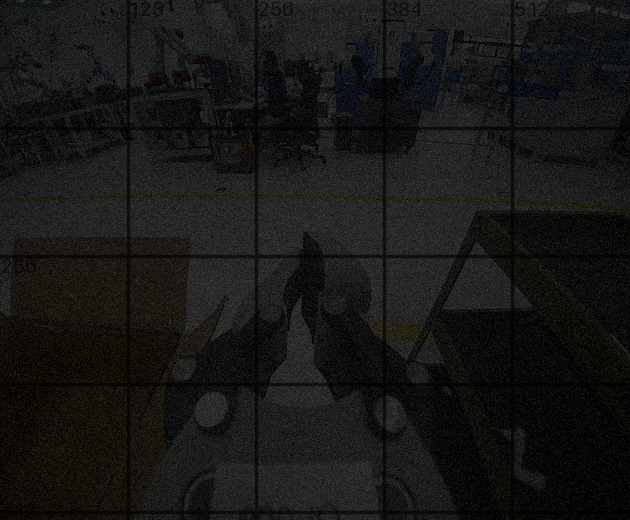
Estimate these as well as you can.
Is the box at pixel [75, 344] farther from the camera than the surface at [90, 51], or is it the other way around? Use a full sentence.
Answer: Between the box at pixel [75, 344] and the surface at [90, 51], the more distant from the lens is the surface at [90, 51].
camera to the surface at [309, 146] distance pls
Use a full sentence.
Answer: From the lens, the surface at [309, 146] is about 3.43 m away.
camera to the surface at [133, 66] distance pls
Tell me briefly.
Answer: The depth of the surface at [133, 66] is 4.50 m.
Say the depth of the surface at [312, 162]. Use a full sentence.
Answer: From where the picture was taken, the surface at [312, 162] is about 3.13 m away.
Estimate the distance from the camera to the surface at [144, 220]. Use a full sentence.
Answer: The distance between the camera and the surface at [144, 220] comes out to 2.11 m.
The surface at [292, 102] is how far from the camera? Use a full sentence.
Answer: The estimated depth of the surface at [292, 102] from the camera is 2.95 m.
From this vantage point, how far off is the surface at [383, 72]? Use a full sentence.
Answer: In camera coordinates, the surface at [383, 72] has a depth of 2.79 m.
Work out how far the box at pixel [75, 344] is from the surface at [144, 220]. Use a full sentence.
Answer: A string stretched from the box at pixel [75, 344] to the surface at [144, 220] would measure 2.13 m.
